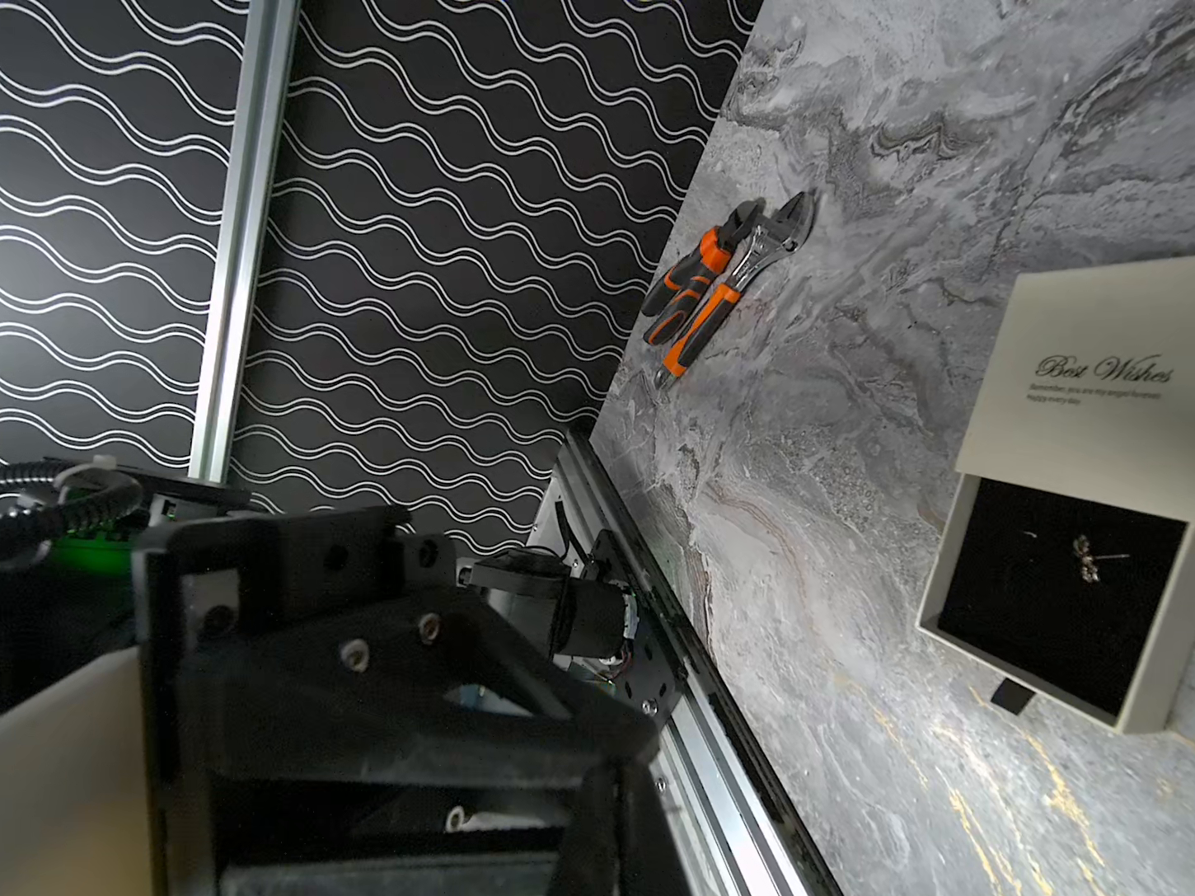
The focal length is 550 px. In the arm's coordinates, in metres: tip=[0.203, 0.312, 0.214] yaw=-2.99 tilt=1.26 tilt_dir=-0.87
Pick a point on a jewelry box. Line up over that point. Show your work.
Jewelry box: pixel (1139, 369)
Going straight down, the gripper lands at: (1143, 803)
Error right in the image ≈ 0.056 m
Error up in the image ≈ 0.120 m
Image right, in the arm's axes = (cos(yaw), sin(yaw)) = (cos(-2.99), sin(-2.99)) = (-0.989, -0.151)
Image up, in the arm's axes = (-sin(yaw), cos(yaw)) = (0.151, -0.989)
Move = error right × image right + error up × image up = 0.056 × (-0.989, -0.151) + 0.120 × (0.151, -0.989) = (-0.037, -0.127) m
New position = tip + move = (0.203, 0.312) + (-0.037, -0.127) = (0.166, 0.185) m
Length of the move = √((-0.037)² + (-0.127)²) = 0.132 m
Lined up before the move (within 0.02 m)? 0.132 ≥ 0.02, so no
